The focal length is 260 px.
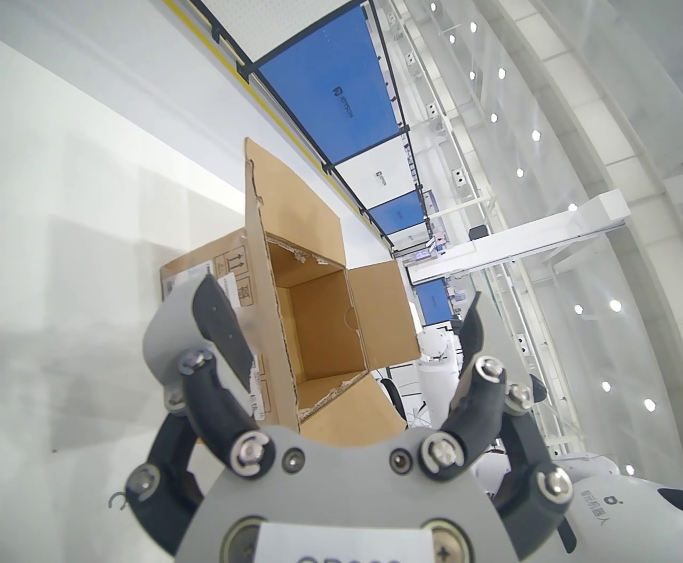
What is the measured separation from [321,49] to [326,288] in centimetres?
232.1

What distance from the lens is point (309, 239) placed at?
432mm

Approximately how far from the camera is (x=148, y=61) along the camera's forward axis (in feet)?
3.90

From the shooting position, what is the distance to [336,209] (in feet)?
11.02

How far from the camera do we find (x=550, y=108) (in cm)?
439.6

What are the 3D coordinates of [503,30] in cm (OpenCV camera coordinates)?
(308.7, -502.5, 461.6)

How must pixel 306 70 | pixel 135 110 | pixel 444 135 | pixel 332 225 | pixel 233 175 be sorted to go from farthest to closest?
1. pixel 444 135
2. pixel 306 70
3. pixel 233 175
4. pixel 135 110
5. pixel 332 225

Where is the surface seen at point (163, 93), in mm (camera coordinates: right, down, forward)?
(-960, -973, 1239)

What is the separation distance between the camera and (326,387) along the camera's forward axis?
42.5 cm

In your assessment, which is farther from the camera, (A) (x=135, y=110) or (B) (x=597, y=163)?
(B) (x=597, y=163)

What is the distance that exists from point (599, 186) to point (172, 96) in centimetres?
593.7

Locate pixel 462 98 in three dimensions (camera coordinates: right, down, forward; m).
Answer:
(2.847, -4.603, 6.176)

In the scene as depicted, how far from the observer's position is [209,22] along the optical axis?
67.85 inches

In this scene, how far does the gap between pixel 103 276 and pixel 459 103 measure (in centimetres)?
807.2

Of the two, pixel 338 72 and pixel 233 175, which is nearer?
pixel 233 175

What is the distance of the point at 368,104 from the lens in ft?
8.22

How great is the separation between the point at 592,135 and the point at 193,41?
18.308 feet

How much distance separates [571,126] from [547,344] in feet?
15.77

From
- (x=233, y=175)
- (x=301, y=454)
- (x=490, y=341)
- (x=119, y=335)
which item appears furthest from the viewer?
(x=233, y=175)

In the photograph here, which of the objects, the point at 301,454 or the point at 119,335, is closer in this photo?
the point at 301,454

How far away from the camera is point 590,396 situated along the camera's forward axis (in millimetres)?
5356

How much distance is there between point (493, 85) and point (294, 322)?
7463 millimetres

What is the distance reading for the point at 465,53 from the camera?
18.925 feet
